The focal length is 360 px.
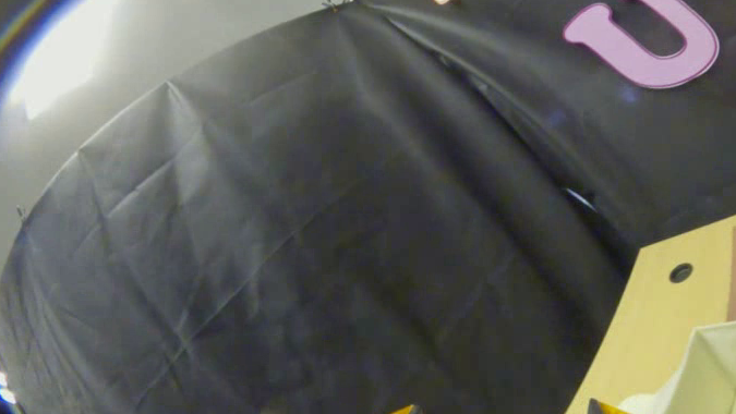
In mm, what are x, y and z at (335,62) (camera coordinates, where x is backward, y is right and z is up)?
(-967, -131, 475)

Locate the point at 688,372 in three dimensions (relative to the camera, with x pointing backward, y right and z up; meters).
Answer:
(-0.185, 0.272, -0.163)

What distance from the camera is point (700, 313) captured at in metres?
0.372

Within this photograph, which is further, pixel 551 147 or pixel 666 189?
pixel 551 147

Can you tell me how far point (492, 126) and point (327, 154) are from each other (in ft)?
1.426

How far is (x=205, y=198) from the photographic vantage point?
75.2cm

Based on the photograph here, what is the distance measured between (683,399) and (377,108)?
0.919m

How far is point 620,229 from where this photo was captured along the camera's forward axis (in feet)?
2.777

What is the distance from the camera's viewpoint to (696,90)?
51.0 cm

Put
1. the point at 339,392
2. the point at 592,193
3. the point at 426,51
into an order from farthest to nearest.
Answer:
the point at 426,51 → the point at 592,193 → the point at 339,392

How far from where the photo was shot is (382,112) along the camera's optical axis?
2.983ft

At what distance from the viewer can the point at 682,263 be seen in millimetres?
510

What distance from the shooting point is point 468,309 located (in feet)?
2.366

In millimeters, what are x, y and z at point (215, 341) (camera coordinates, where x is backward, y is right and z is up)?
(-630, -331, -273)

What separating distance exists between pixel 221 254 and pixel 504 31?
910 mm

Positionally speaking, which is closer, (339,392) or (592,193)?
(339,392)

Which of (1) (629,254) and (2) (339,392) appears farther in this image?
(1) (629,254)

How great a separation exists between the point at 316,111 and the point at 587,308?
914mm

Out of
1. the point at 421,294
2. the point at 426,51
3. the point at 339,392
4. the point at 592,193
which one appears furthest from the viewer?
the point at 426,51

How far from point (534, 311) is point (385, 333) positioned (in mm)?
362

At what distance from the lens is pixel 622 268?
30.99 inches

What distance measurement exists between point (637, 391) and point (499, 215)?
22.96 inches

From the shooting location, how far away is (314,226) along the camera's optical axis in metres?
0.762
